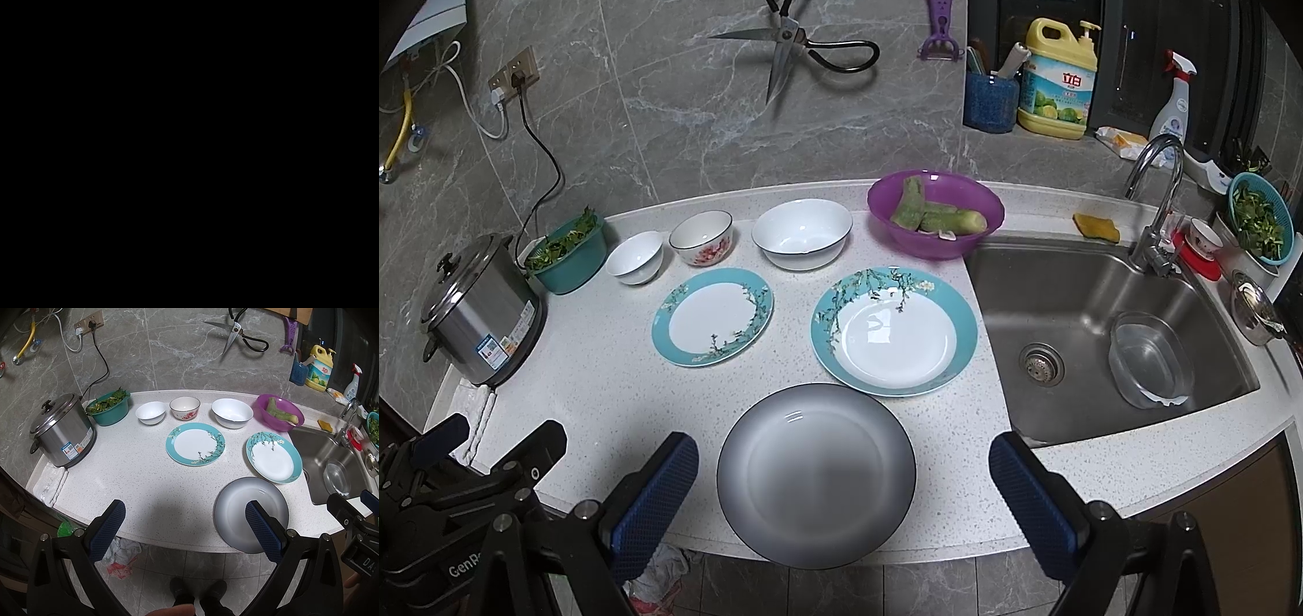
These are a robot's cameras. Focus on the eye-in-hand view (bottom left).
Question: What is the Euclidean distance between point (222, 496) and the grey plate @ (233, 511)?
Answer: 5.2 centimetres

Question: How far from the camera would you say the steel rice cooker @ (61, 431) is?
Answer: 35.2 centimetres

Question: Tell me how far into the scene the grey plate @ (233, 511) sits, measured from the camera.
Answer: 34.6 centimetres

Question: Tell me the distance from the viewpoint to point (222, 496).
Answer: 37.2 centimetres

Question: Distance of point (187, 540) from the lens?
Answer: 31.7 centimetres

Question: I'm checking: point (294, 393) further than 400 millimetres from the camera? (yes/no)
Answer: Yes

